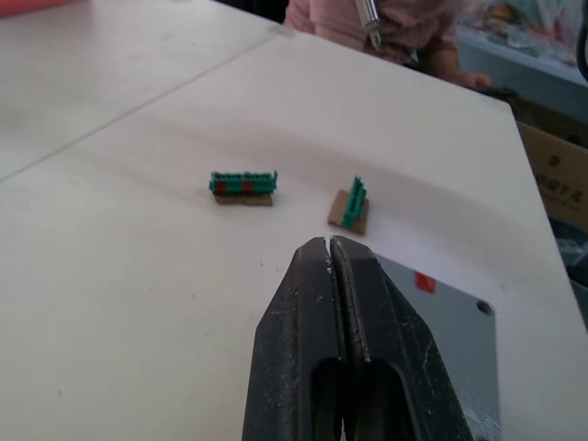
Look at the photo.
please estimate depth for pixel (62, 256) 20.0 centimetres.
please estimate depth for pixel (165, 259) 21.4 centimetres.
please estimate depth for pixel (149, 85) 37.1 centimetres.
